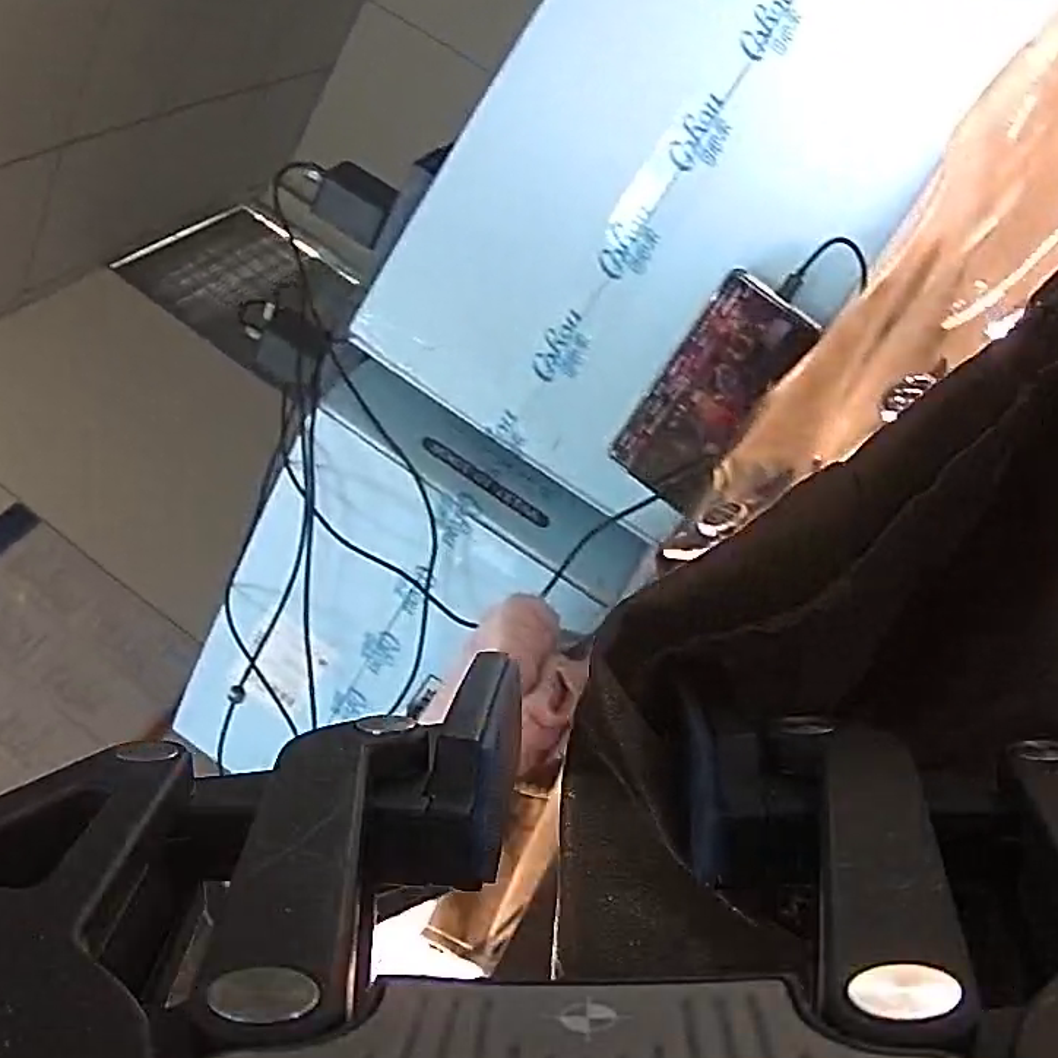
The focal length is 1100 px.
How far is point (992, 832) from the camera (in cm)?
7.9
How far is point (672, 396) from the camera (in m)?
0.73
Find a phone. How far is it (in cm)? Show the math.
Position in the image: (743, 344)
Endpoints: (641, 481), (780, 297)
Size in pixels = sqrt((780 - 641)^2 + (481 - 297)^2) = 231 px
True size: about 15.8 cm
Distance = focal length * true size / size in pixels = 1100 * 15.8 / 231 = 75.2 cm
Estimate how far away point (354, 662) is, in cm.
91.6
